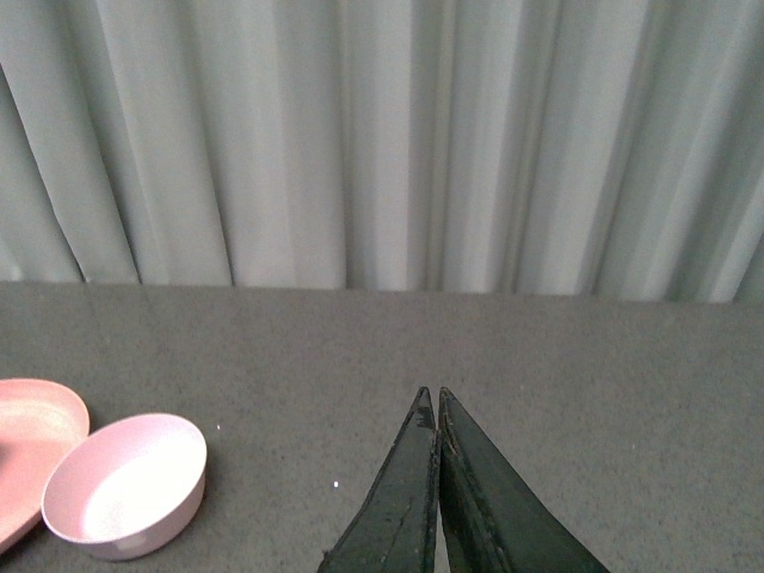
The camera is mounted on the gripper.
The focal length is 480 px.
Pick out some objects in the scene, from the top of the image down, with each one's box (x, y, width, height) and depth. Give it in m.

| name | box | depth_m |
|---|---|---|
| gray curtain | [0, 0, 764, 301] | 0.605 |
| pink plate | [0, 378, 90, 176] | 0.482 |
| pink bowl | [42, 413, 165, 147] | 0.413 |

